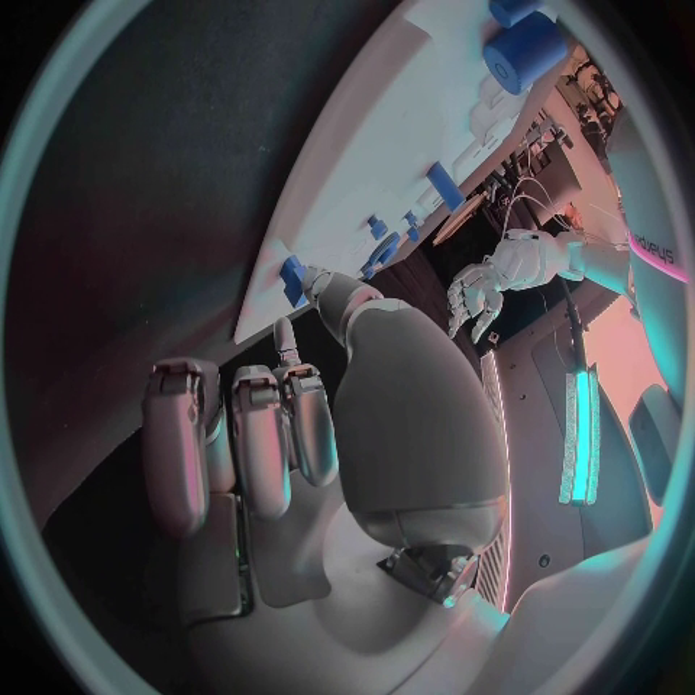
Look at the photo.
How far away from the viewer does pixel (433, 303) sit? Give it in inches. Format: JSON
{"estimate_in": 70.0}
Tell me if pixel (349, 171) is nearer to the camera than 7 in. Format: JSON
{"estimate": true}
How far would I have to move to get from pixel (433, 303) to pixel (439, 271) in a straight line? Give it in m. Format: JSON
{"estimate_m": 0.892}
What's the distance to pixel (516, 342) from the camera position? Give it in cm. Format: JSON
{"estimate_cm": 198.5}
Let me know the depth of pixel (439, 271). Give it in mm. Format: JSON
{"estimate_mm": 2396}
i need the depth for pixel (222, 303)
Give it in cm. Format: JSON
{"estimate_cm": 12.5}
